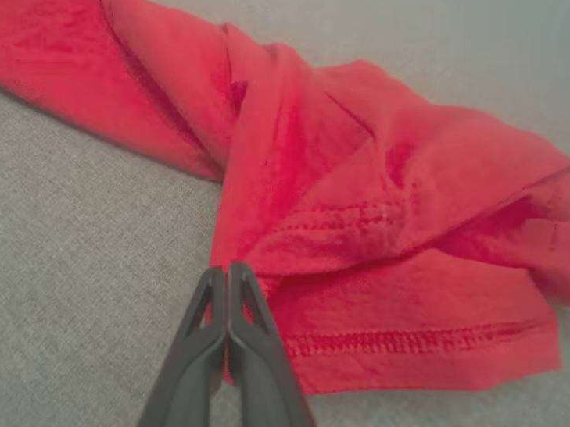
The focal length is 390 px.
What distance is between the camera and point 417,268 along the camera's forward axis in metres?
0.13

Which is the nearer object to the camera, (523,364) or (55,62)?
(523,364)

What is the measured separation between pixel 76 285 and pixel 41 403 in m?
0.05

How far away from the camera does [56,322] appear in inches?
5.36

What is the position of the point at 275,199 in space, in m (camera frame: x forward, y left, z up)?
(0.150, 0.004, 0.005)

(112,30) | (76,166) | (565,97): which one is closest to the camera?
(76,166)

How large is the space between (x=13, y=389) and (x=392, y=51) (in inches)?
11.24

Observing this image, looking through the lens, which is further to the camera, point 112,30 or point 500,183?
point 112,30

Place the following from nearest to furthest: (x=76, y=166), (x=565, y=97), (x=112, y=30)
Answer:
(x=76, y=166) → (x=112, y=30) → (x=565, y=97)

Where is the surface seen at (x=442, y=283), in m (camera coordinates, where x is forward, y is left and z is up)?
(0.132, -0.050, -0.023)

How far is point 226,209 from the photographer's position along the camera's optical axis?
142 millimetres

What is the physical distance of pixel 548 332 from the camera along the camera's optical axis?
0.14m

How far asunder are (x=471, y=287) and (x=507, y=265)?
22mm

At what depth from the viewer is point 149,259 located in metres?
0.15

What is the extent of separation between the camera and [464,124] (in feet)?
0.52

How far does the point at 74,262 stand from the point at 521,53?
337 mm

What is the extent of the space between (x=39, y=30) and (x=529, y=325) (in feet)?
0.85

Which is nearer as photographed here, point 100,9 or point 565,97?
point 100,9

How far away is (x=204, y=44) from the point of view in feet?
0.62

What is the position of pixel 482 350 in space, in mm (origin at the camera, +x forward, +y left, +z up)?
(130, -62, -44)

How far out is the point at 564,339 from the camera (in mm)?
162

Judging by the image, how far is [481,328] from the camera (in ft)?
0.43
